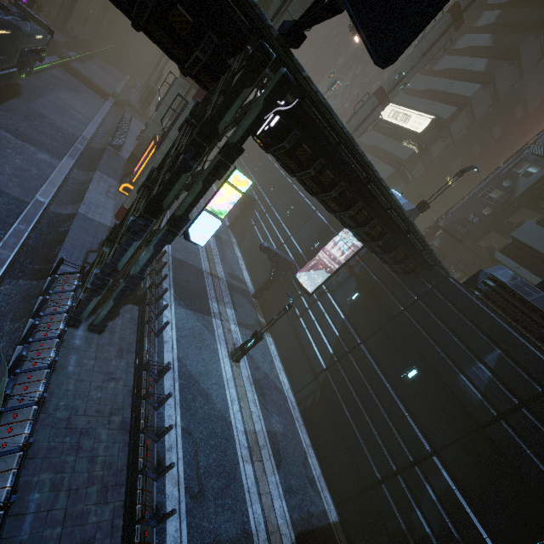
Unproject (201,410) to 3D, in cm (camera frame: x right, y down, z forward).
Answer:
(-326, 634, 1249)

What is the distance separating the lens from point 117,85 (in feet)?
162

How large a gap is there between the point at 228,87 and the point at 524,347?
15.0 metres

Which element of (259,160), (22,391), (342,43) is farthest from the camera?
(342,43)

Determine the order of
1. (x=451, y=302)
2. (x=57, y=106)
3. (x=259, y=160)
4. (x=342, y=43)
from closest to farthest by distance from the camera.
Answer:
1. (x=451, y=302)
2. (x=57, y=106)
3. (x=259, y=160)
4. (x=342, y=43)

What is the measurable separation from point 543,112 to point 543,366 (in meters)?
43.1

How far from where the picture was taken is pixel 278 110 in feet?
27.1

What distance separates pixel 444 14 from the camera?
26.2 m

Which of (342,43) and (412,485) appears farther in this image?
(342,43)

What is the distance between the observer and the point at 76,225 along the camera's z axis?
1529 centimetres

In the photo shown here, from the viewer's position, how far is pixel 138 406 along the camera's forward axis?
33.1ft

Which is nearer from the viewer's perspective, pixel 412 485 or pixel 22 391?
pixel 22 391

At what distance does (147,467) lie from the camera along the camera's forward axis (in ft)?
27.2

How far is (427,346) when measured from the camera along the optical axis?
13773 millimetres

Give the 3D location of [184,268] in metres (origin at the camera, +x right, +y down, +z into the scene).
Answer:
(-6.40, -0.28, 19.98)

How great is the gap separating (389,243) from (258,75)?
29.7 feet

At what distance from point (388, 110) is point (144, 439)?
45947 millimetres

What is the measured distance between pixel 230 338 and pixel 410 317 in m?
10.9

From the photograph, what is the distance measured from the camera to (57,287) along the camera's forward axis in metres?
11.4

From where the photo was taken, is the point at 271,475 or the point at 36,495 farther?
the point at 271,475

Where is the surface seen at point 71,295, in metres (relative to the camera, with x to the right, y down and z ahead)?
(-8.22, 0.96, 11.16)

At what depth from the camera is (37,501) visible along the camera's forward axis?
7.12 m

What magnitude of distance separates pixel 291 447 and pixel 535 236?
2295 centimetres
